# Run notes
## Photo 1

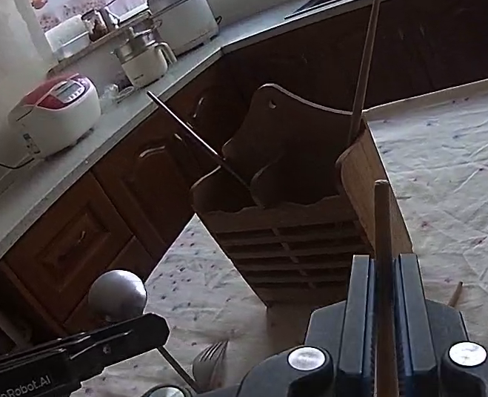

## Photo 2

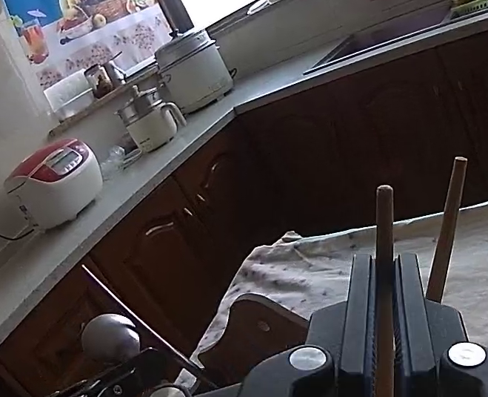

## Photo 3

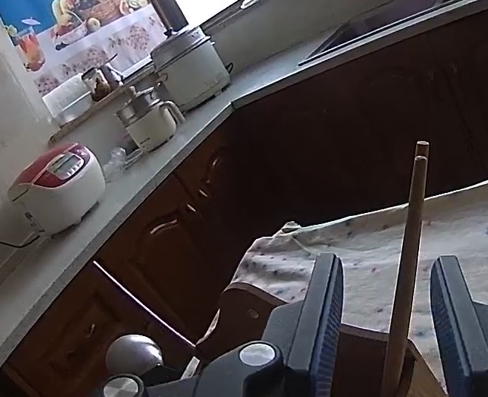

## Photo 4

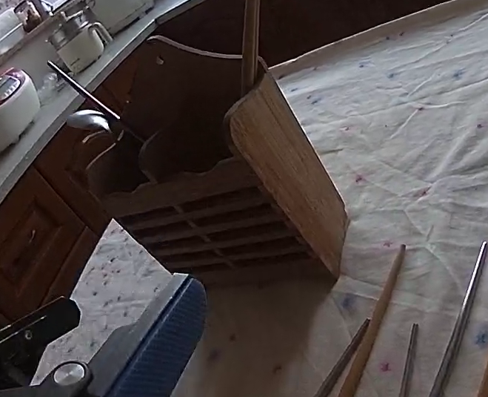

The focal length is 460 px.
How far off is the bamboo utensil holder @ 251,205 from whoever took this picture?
roughly 0.276 meters
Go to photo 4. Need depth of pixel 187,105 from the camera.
roughly 0.315 meters
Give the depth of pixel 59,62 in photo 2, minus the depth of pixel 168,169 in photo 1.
0.356 meters
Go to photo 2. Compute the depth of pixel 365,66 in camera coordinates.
roughly 1.178 meters
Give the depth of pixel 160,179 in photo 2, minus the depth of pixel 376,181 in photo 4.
0.921 meters
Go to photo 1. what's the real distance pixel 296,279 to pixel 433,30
roughly 1.112 meters
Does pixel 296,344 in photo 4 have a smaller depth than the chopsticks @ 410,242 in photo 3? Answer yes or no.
no
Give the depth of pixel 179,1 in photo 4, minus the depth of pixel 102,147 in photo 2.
-0.246 meters
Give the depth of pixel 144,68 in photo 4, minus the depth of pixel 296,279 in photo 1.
-0.071 meters
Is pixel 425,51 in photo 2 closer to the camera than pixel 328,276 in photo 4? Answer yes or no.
no
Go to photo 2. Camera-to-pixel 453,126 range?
roughly 1.139 meters
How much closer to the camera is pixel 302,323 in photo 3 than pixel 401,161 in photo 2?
1.200 meters
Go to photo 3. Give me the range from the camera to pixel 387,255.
roughly 0.462 meters
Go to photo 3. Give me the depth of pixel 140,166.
roughly 1.469 meters
